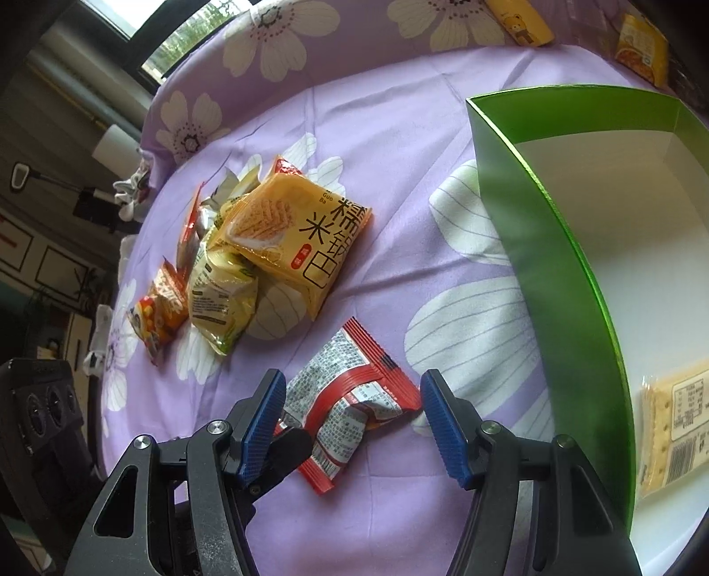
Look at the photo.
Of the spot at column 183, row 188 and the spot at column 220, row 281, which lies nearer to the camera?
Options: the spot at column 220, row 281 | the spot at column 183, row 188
the spot at column 220, row 281
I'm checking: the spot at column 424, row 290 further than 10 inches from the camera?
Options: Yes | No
No
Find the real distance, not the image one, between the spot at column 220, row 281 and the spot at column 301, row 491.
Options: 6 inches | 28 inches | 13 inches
6 inches
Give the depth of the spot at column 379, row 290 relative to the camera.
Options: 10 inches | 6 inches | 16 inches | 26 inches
6 inches
